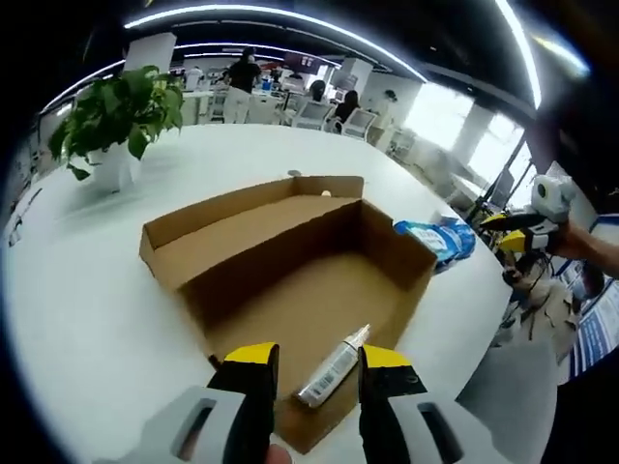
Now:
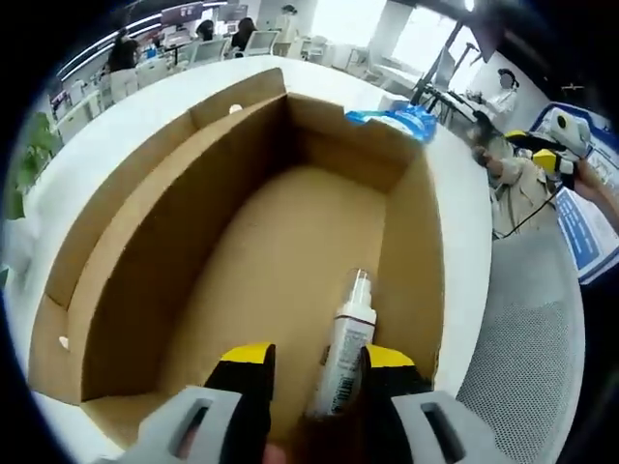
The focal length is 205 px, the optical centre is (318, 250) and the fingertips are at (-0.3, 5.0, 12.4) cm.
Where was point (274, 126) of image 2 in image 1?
[347, 217]
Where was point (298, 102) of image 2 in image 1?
[366, 207]
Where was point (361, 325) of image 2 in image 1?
[353, 351]
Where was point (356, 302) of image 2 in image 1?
[355, 338]
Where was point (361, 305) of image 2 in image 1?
[358, 341]
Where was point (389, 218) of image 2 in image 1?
[399, 305]
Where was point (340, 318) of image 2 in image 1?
[342, 343]
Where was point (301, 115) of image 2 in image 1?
[366, 216]
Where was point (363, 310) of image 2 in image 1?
[358, 344]
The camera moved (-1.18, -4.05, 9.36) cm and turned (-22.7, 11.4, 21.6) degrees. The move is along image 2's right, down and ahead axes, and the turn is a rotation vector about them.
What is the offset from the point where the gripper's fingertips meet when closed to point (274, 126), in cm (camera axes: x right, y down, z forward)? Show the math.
Same point in image 1: (347, 217)
Lens distortion: too large to triangulate
Depth ≈ 17.3 cm
Right of the camera ≈ -4.4 cm
Down from the camera ≈ -12.5 cm
From the fingertips = (right, down, depth) - fingertips = (-4.4, -12.5, 17.3) - (-0.3, 5.0, 12.4) = (-4.1, -17.5, 4.9) cm
Would the fingertips close on that exact spot? no
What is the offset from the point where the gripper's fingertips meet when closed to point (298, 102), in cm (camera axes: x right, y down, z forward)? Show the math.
Same point in image 1: (366, 207)
Lens distortion: too large to triangulate
Depth ≈ 16.6 cm
Right of the camera ≈ -2.0 cm
Down from the camera ≈ -15.0 cm
From the fingertips = (right, down, depth) - fingertips = (-2.0, -15.0, 16.6) - (-0.3, 5.0, 12.4) = (-1.7, -20.0, 4.2) cm
Would the fingertips close on that exact spot? no
